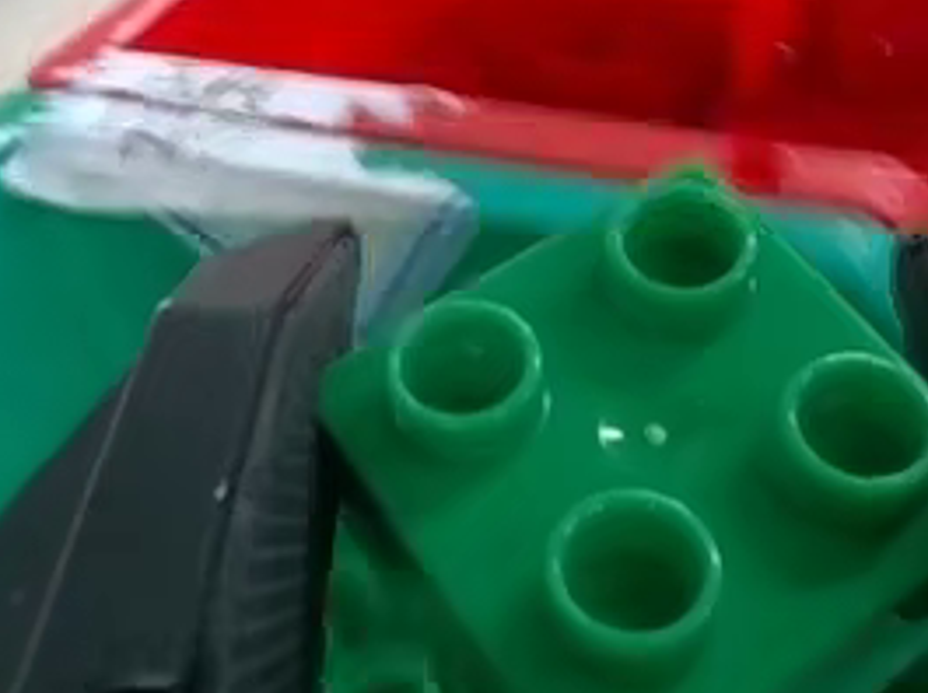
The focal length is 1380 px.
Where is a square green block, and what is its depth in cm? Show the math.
Position in the image: (663, 477)
Opposite edges: (461, 635), (915, 378)
Size in the image = sqrt((915 - 461)**2 + (635 - 378)**2) = 522 px
Physical size ~ 3.0 cm
Distance = focal length * physical size / size in the image = 1380 * 3.0 / 522 = 7.9 cm
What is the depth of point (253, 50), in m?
0.262
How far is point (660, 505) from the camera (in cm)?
7.5
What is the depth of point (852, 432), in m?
0.082
